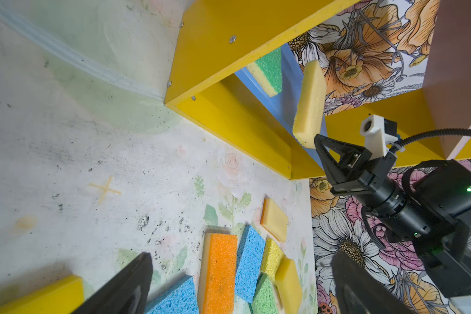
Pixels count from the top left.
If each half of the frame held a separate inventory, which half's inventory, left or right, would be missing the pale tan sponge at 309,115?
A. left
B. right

A

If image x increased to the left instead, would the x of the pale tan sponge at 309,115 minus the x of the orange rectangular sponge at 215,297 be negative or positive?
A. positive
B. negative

B

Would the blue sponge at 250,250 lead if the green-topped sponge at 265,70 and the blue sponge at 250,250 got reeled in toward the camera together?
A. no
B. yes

A

